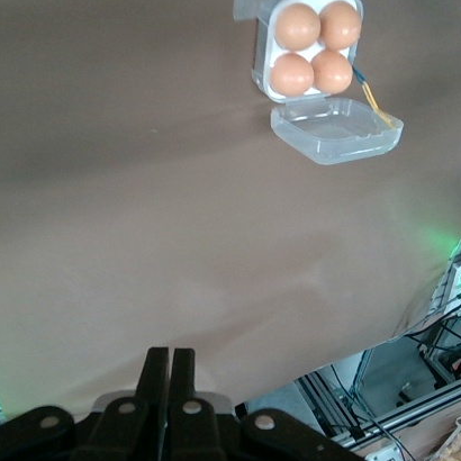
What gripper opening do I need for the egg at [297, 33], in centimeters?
4.3 centimeters.

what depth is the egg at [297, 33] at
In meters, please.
0.413 meters.

